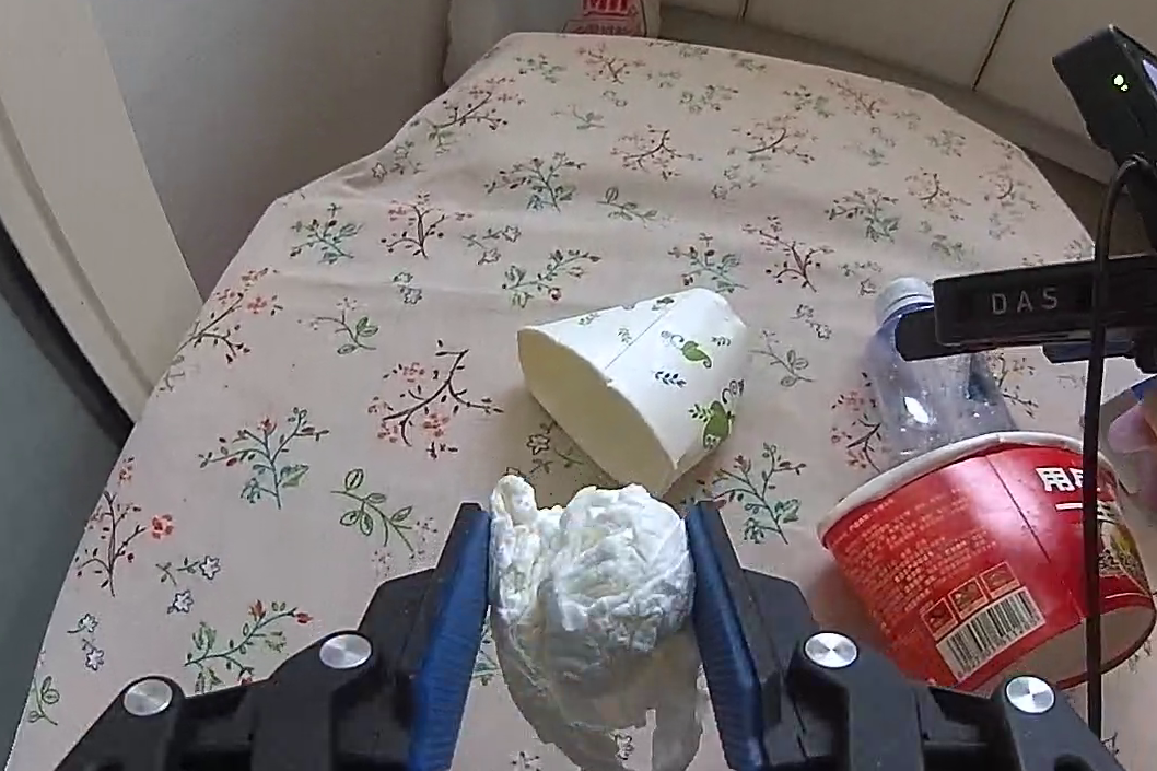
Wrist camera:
width across the white paper cup at (646, 383) (mm): 81
the red noodle cup at (957, 546) vs the white tissue nearer: white tissue
